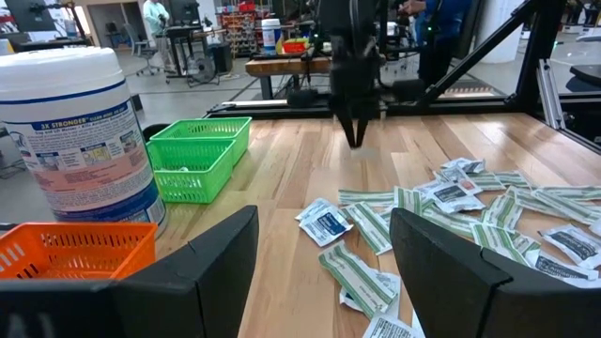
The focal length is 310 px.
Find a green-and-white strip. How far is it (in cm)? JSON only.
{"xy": [345, 266], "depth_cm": 30.6}
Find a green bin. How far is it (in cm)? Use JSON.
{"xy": [192, 161], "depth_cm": 52.5}
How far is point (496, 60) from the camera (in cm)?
461.2
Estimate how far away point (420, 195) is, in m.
0.405
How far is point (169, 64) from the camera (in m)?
4.669
